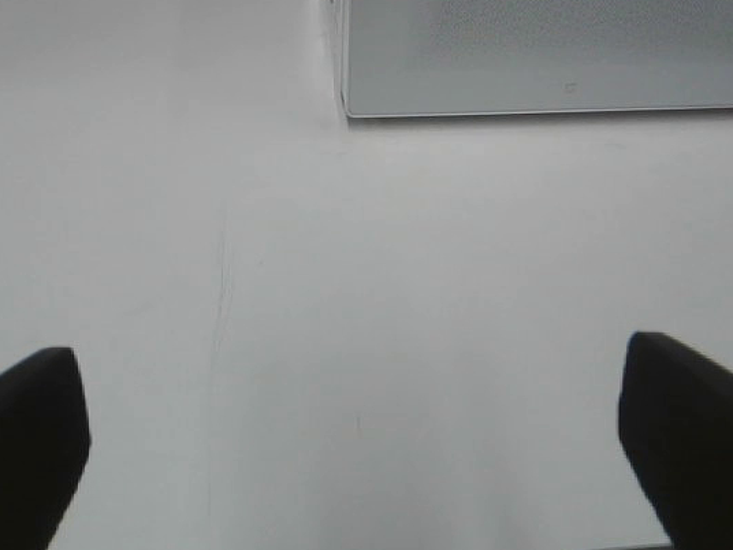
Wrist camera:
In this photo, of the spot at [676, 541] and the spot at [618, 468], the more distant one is the spot at [618, 468].
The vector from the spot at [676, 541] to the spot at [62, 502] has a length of 9.9 cm.
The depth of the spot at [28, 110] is 56.5 cm.
